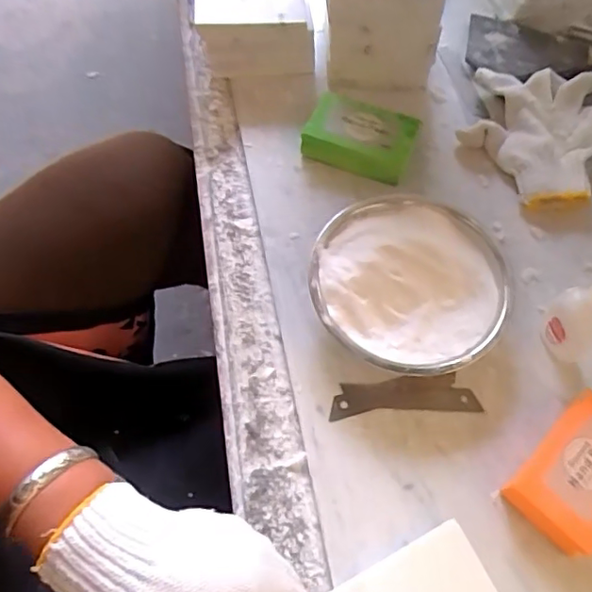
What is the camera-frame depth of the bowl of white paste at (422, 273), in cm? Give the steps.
Edges: (308, 281), (509, 281)
Real size across the view ≈ 15.7 cm
Size in the image = 509 - 308 = 201 px
Focal length ≈ 570 px
Depth = focal length · real size / size in the image = 570 · 15.7 / 201 = 44.5 cm
